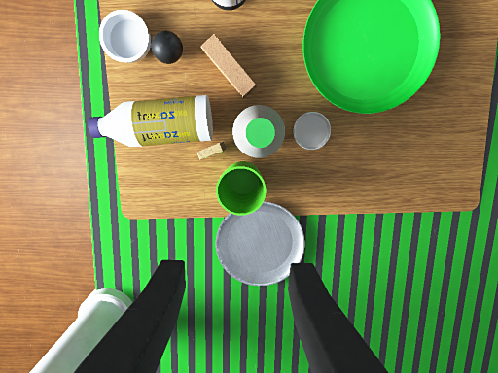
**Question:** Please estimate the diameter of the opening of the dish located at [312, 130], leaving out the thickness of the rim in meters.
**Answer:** 0.053 m

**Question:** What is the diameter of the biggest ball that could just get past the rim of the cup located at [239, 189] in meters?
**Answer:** 0.059 m

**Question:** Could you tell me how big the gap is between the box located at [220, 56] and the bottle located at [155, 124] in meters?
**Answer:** 0.037 m

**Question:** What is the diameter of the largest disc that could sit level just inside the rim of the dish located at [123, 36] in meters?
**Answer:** 0.059 m

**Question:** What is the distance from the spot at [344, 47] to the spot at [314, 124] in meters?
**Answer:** 0.117 m

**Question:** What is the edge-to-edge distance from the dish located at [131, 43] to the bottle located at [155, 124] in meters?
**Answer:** 0.056 m

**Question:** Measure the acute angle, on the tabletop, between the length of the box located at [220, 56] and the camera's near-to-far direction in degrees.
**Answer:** 43 degrees

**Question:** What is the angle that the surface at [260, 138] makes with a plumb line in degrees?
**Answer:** 90 degrees

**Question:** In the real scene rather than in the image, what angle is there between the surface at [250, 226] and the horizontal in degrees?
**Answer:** 0 degrees

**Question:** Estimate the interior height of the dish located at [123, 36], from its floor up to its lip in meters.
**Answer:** 0.018 m

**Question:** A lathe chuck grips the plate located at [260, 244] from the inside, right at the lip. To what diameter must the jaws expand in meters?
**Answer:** 0.140 m

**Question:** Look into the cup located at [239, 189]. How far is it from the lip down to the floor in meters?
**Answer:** 0.096 m

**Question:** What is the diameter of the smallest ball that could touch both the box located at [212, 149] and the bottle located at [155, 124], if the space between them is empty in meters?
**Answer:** 0.007 m

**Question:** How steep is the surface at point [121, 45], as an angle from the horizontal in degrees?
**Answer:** 0 degrees

